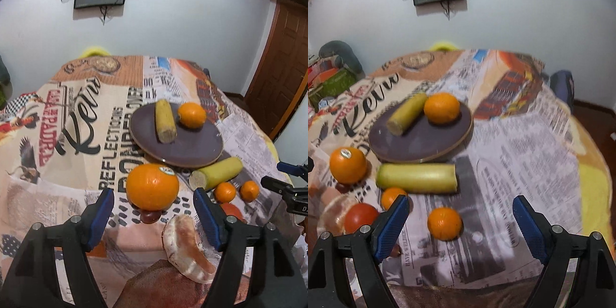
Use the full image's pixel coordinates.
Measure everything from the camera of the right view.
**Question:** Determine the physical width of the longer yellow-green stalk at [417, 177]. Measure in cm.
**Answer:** 3.8 cm wide.

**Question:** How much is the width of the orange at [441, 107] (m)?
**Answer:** About 0.066 m, judging by the image.

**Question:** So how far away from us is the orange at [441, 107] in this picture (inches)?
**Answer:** That's 9.8 in.

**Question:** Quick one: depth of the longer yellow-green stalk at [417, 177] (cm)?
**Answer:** Somewhere near 18.1 cm.

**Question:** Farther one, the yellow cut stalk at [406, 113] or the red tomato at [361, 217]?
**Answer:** The yellow cut stalk is further.

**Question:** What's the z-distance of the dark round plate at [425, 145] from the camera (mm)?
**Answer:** The depth is 248 mm.

